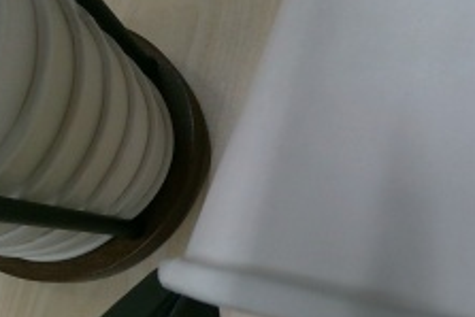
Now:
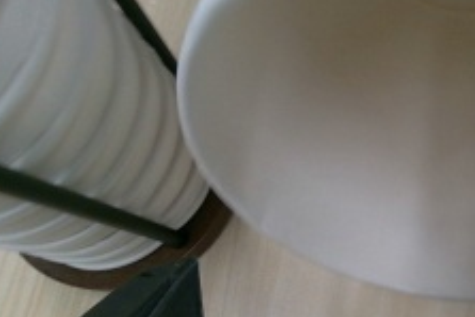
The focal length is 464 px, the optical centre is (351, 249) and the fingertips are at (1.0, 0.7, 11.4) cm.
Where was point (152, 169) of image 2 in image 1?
[115, 166]
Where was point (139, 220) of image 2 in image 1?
[95, 219]
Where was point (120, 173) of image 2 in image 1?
[84, 177]
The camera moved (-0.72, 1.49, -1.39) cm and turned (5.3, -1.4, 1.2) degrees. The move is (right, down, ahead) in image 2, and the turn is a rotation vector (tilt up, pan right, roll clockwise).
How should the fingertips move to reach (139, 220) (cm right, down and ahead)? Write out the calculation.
Match in image 1: (95, 219)
Lens distortion: small
With the camera's turn undone = (95, 219) rotated by (-5.3, 1.4, -1.2) degrees = (110, 267)
Disparity in y = 267 - 220 = 47 px
Pixels from centre = 267 - 249 = 18 px
Depth = (focal length * move down - pixels from centre * move ahead) / disparity = (464 * 1.49 - 18 * (-1.39)) / 47 = (691.36 - (-25.02)) / 47 = 716.38 / 47 = 15.2 cm
Right of the camera = (x - centre x) * depth / focal length = (139 - 351) * 15.2 / 464 = -6.9 cm
Down from the camera = (y - centre y) * depth / focal length = (220 - 249) * 15.2 / 464 = -0.9 cm
From the fingertips = (right, down, depth) - fingertips = (-6.9, -0.9, 15.2) - (1.0, 0.7, 11.4) = (-7.9, -1.6, 3.8) cm
Is that point where the fingertips would close? no
